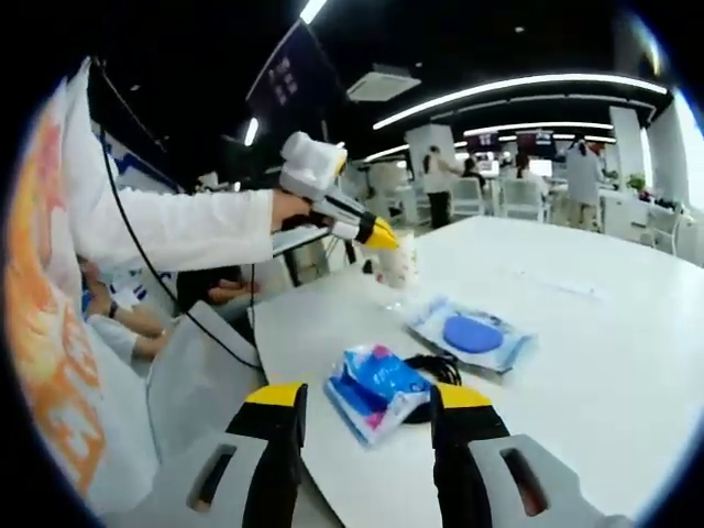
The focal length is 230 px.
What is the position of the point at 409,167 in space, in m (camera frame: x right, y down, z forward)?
(0.996, -2.325, 4.607)

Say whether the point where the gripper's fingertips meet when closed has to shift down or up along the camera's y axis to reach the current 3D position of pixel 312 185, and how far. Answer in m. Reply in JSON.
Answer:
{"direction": "up", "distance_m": 0.159}

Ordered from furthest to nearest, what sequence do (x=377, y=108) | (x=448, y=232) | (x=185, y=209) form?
(x=377, y=108), (x=448, y=232), (x=185, y=209)

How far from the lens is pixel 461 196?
108.85 inches

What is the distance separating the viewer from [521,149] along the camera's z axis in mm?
2252

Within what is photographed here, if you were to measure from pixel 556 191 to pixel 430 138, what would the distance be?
10.470 feet

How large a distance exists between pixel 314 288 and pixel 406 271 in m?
0.389

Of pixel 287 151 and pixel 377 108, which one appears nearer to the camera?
pixel 287 151

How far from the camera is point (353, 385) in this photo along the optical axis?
28.7 centimetres

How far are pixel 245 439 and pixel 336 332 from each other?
39.7 cm

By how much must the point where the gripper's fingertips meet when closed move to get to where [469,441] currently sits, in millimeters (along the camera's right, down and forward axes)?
(23, -1, -72)

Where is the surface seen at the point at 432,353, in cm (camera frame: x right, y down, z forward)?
(10.8, 12.4, 33.9)

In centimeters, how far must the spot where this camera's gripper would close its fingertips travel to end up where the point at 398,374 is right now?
17.7

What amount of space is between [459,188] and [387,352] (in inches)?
117.52

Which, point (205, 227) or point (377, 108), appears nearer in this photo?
point (205, 227)

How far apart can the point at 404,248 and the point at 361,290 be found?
0.285m

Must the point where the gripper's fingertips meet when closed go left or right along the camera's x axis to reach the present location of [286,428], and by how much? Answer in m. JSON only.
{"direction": "left", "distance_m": 0.039}

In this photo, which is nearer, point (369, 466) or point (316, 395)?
point (369, 466)

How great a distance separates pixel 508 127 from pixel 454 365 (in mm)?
5669

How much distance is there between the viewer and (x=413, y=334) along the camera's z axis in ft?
1.290

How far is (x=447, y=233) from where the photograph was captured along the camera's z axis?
0.918 m

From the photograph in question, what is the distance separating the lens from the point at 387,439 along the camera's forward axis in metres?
0.220

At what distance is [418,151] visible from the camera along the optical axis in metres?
4.583

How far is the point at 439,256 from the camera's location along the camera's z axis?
0.701m

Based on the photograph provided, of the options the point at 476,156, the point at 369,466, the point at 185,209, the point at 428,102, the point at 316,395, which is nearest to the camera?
the point at 369,466

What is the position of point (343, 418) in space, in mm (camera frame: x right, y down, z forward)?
(-26, 187, 260)

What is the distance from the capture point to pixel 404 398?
0.223 meters
